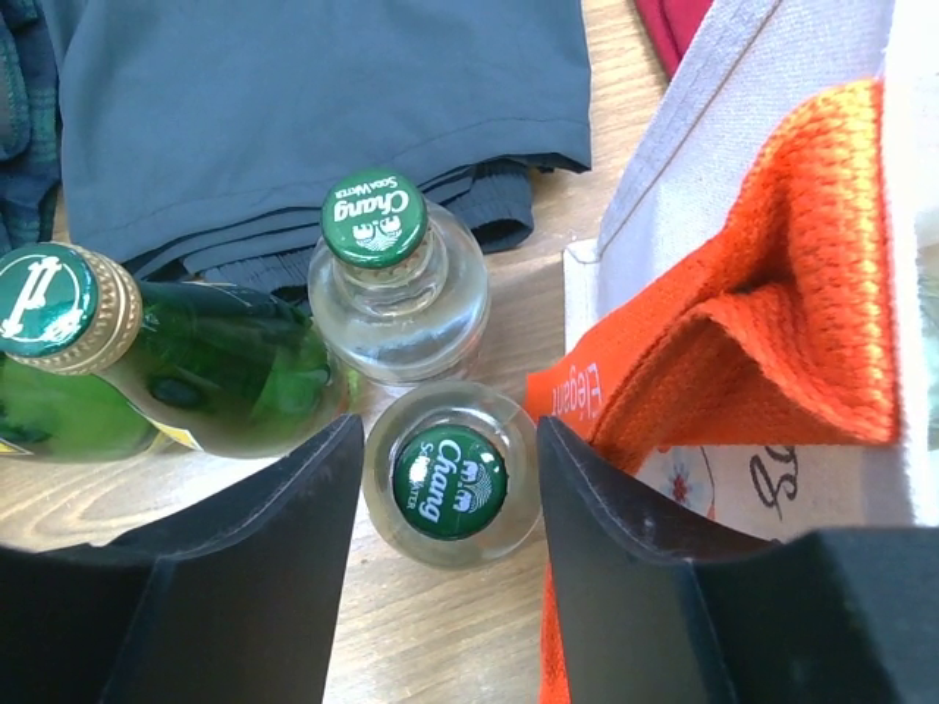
Query: From the camera's view, which way should the gripper move to reach the green bottle seen at x=178, y=368: left or right?
Result: left
Query: If the camera had to dodge the green bottle seen at x=178, y=368, which way should it dodge, right or left?
Result: right
Query: Sweeping sideways from the photo's centre, which direction gets you to the edge without ever passing the dark blue-grey cloth seen at x=324, y=103, left or right?
Result: right
